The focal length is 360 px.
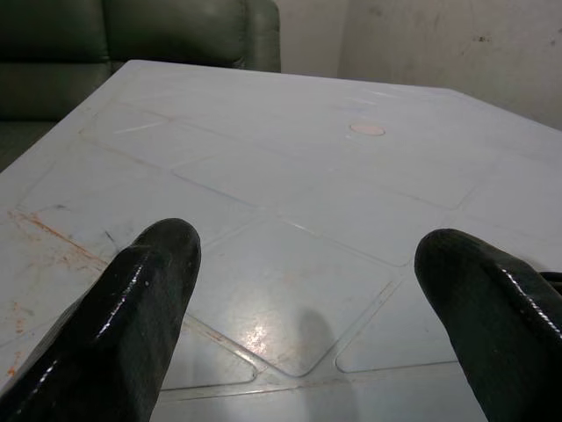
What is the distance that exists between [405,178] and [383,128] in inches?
6.82

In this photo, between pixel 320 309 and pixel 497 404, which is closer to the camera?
pixel 497 404

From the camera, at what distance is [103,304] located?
0.062 metres

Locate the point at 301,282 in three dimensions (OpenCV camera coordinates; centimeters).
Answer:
(1.0, 4.3, 21.8)

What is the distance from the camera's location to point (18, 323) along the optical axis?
17.2 cm

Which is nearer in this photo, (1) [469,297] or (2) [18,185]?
(1) [469,297]

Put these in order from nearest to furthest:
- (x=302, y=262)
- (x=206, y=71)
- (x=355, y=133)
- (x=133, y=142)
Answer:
(x=302, y=262)
(x=133, y=142)
(x=355, y=133)
(x=206, y=71)

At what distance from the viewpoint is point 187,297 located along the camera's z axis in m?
0.092

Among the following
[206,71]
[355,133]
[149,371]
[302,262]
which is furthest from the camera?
[206,71]

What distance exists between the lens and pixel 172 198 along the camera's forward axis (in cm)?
28.5

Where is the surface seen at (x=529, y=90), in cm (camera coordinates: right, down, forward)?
(56.7, -28.5, 82.7)

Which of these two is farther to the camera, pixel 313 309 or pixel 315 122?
pixel 315 122

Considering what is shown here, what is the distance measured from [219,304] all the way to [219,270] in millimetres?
29

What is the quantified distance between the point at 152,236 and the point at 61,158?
0.990ft

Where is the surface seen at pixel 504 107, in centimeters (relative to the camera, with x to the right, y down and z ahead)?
(53.6, -25.7, 86.9)

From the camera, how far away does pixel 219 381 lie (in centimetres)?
15.7

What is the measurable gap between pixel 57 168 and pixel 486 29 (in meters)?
1.018

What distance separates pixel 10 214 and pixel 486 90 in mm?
1014

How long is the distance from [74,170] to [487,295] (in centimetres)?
33.1

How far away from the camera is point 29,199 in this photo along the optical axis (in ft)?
0.865

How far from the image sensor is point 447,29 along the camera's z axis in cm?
100.8

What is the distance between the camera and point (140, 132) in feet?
1.325

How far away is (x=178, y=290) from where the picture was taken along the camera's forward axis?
0.277ft
